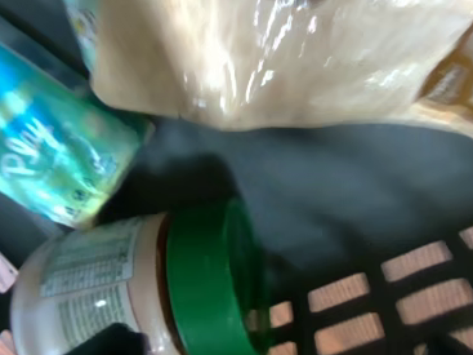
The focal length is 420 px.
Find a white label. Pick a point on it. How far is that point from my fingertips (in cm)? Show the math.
Where the fingertips would meet: pixel (279, 348), depth ≈ 9.5 cm
White label: pixel (90, 262), depth ≈ 15.0 cm
Ahead = object depth − fingertip depth = 15.0 − 9.5 = 5.5 cm
Right of the fingertips ≈ -6.8 cm
Down from the fingertips ≈ -1.1 cm
Total distance = √(ahead² + right² + down²) = √(5.5² + (-6.8)² + (-1.1)²) = 8.8 cm
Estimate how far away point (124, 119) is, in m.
0.153
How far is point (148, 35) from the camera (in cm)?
12.4
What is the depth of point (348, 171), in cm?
18.3
